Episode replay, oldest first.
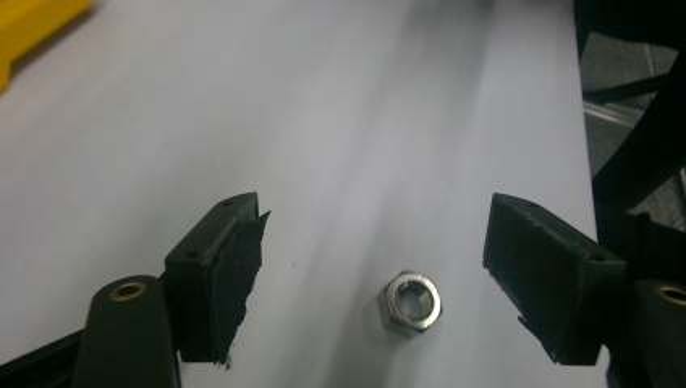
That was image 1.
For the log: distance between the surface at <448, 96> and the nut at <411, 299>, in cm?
12.6 cm
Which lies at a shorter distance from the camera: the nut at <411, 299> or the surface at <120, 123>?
the nut at <411, 299>
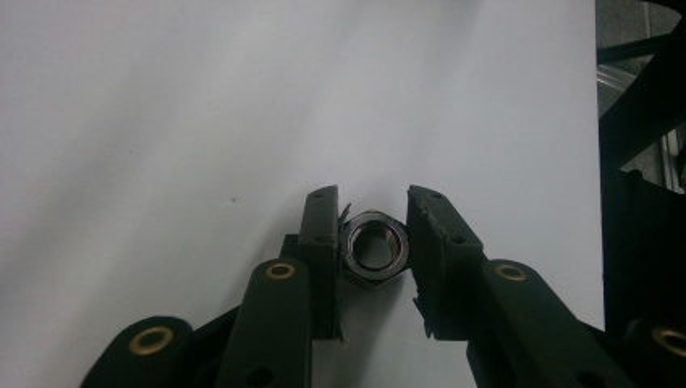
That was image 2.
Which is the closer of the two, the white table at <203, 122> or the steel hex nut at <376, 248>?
the steel hex nut
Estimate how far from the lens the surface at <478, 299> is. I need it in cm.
6.8 cm
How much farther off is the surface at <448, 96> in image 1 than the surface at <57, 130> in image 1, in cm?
4.6 cm
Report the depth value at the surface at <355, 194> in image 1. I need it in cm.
16.2 cm
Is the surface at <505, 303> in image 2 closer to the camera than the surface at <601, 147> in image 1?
yes
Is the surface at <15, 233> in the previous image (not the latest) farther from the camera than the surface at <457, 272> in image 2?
yes
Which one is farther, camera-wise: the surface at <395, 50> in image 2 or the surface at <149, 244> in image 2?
the surface at <395, 50> in image 2
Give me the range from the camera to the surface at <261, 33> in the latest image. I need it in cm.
14.3 cm
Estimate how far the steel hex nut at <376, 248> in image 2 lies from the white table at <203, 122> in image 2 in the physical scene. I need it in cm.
7.5 cm
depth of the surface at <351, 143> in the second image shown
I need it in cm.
13.1 cm
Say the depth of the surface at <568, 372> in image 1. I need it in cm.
13.2 cm
